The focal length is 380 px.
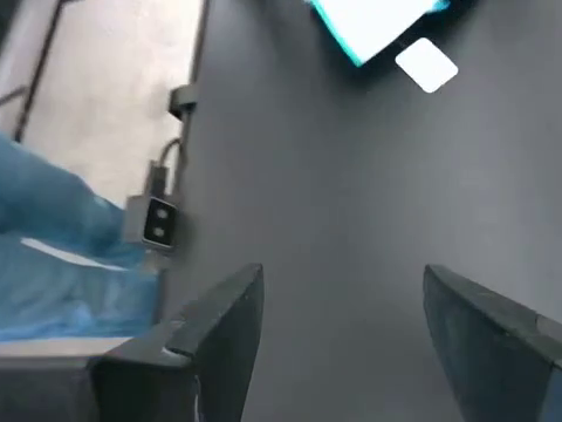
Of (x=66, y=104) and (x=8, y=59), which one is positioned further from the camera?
(x=8, y=59)

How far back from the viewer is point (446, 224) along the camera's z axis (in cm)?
29.8

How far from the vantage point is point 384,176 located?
33.0cm

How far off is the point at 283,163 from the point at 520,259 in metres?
0.221

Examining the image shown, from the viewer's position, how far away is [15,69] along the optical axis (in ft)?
6.625

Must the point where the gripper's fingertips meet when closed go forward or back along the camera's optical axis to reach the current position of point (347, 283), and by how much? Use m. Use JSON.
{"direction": "forward", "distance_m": 0.207}

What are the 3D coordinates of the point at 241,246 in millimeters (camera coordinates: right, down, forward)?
(-36, 34, 362)

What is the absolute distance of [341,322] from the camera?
30.7cm

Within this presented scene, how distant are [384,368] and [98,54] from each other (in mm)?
2039

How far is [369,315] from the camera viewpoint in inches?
11.80

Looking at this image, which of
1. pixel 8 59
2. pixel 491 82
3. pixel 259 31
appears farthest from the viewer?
pixel 8 59

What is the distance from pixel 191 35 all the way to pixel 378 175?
160.1 cm

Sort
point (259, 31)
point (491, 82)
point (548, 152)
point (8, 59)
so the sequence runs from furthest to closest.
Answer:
1. point (8, 59)
2. point (259, 31)
3. point (491, 82)
4. point (548, 152)

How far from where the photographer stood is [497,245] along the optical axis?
279mm

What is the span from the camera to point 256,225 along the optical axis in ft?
1.192

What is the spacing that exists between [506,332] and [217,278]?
316mm

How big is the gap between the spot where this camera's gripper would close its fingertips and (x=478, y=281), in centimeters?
21.6

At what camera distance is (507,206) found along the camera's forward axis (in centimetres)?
28.4

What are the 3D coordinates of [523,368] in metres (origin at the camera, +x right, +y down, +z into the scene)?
(0.042, 0.027, 0.061)

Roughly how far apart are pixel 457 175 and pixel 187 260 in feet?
0.861

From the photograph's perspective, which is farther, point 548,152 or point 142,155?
point 142,155

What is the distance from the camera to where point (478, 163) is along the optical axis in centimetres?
30.2

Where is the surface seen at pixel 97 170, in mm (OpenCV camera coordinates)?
(-759, -168, 1640)

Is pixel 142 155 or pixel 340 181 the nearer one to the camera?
pixel 340 181

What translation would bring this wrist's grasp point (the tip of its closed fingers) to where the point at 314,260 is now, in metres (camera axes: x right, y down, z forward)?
(0.010, 0.024, 0.223)

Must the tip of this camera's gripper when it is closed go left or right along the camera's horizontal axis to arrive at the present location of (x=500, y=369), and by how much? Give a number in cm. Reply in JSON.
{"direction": "right", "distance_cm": 2.2}

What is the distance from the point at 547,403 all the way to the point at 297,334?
10.76 inches
